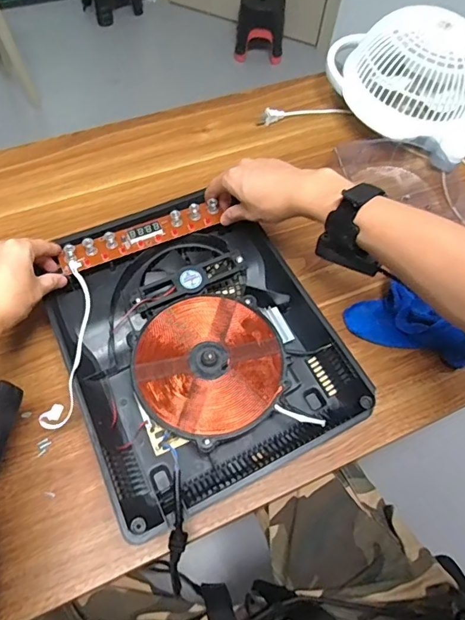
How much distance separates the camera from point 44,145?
2.261ft

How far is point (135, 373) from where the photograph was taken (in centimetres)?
48.0

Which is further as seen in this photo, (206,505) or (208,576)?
(208,576)

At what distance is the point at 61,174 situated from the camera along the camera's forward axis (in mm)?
670

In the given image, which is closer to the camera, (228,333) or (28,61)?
(228,333)

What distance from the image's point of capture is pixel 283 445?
49.1 centimetres

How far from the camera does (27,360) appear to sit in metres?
0.538

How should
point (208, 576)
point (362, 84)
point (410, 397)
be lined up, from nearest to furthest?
point (410, 397) < point (362, 84) < point (208, 576)

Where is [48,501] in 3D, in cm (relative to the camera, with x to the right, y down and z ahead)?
(-18.0, 18.5, 46.7)

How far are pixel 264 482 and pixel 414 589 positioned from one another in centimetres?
25.4

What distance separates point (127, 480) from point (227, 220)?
312 mm

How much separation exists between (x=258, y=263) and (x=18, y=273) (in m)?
0.278

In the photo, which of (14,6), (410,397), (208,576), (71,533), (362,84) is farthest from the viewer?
(14,6)

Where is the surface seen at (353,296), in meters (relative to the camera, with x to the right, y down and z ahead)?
(0.154, -0.019, 0.600)

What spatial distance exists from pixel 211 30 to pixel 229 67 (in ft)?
0.621

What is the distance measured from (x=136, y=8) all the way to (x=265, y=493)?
2.507 metres

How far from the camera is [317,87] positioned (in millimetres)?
820

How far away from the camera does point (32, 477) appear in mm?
476

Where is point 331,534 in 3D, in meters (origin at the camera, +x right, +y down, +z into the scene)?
(0.124, 0.282, 0.615)

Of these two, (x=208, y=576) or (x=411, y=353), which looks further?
(x=208, y=576)

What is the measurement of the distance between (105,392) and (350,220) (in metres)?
0.308

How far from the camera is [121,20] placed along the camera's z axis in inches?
88.34

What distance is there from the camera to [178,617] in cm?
60.0
